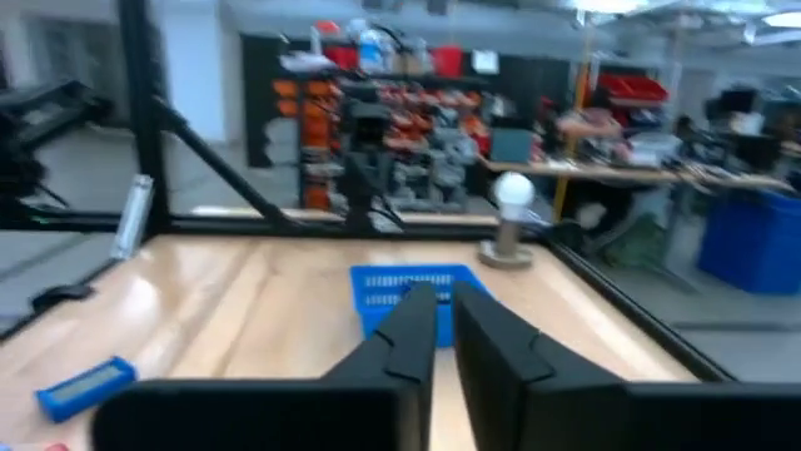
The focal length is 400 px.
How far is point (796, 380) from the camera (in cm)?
178.7
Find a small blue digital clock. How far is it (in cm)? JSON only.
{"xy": [81, 392], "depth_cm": 33.9}
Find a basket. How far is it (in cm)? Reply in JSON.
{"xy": [382, 282], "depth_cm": 51.4}
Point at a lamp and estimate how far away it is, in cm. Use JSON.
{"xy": [502, 254], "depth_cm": 69.9}
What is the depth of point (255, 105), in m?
3.879
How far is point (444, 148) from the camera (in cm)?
237.4
